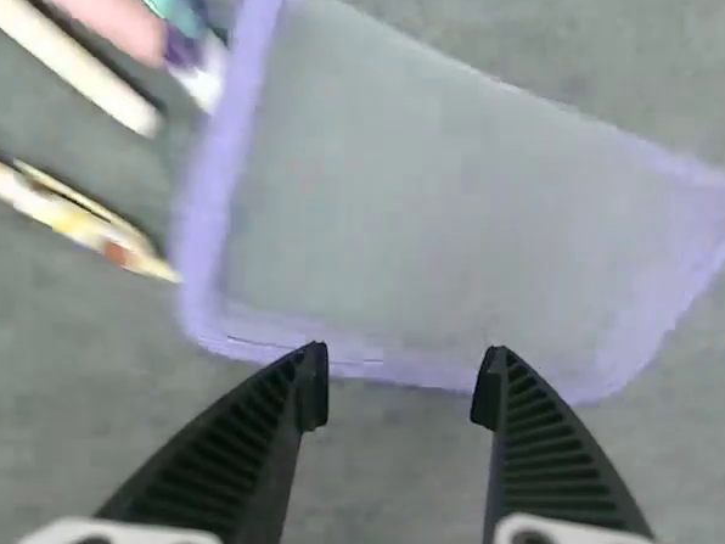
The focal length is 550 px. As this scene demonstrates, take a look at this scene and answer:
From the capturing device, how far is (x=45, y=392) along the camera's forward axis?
204 millimetres

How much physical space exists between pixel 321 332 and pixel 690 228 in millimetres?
198

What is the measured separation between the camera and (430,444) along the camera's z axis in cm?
25.4

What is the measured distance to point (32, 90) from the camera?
189 mm

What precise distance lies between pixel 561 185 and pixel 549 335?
71 millimetres

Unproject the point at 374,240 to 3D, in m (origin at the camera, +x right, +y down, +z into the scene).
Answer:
(0.005, -0.013, 0.233)

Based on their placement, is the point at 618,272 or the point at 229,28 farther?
the point at 618,272

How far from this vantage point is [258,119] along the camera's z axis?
0.211 meters

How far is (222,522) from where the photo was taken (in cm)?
8.2

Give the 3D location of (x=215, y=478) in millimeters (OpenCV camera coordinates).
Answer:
(-24, 34, 91)

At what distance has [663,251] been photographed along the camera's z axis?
0.921ft

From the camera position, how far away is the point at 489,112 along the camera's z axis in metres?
0.241

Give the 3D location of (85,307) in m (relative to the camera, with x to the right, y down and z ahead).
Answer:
(-0.102, 0.013, 0.204)

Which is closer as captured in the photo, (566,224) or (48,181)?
(48,181)

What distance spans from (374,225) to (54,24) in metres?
0.133

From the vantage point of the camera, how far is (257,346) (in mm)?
224

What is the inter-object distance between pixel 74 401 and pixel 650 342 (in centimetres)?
26.6

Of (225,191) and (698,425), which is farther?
(698,425)

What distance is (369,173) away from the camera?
0.228 m

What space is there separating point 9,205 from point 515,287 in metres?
0.207
